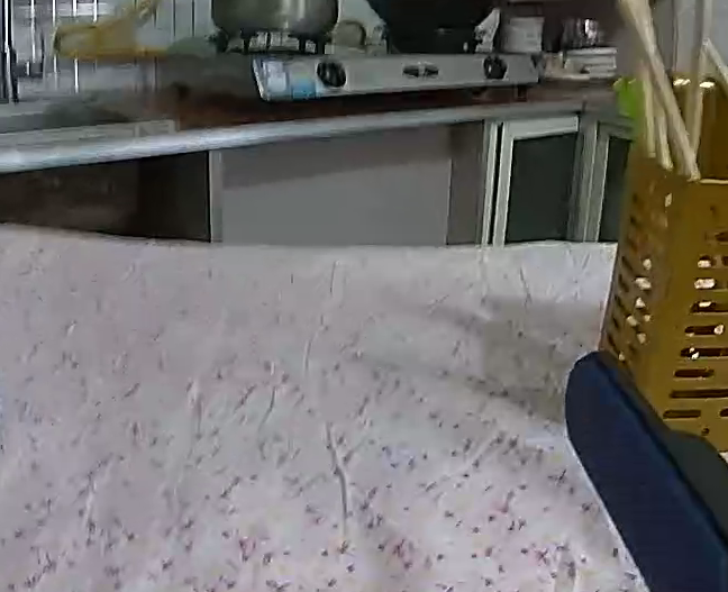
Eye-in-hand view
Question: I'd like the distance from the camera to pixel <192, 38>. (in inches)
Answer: 56.7 inches.

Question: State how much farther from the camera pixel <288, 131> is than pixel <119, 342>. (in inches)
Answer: 25.3 inches.

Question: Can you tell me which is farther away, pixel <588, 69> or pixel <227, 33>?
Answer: Pixel <588, 69>.

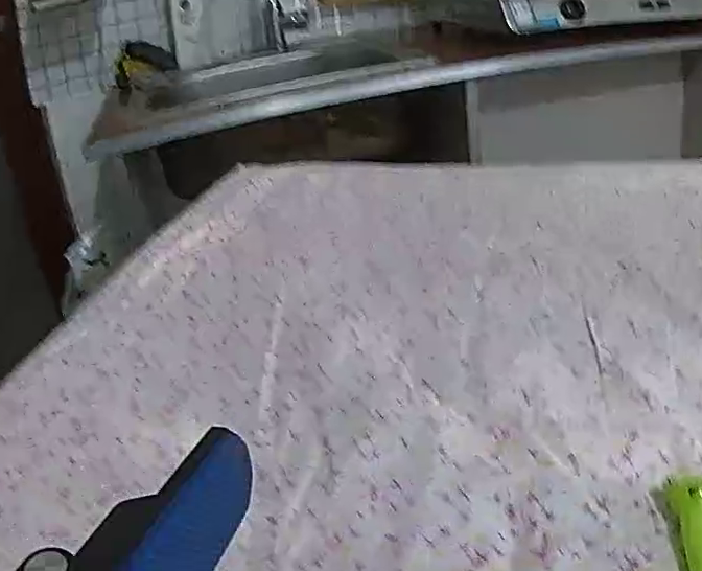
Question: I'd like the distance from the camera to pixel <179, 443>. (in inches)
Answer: 11.7 inches.

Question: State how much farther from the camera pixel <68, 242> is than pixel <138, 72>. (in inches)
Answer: 9.6 inches.

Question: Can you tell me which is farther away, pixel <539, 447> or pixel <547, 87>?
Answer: Pixel <547, 87>.

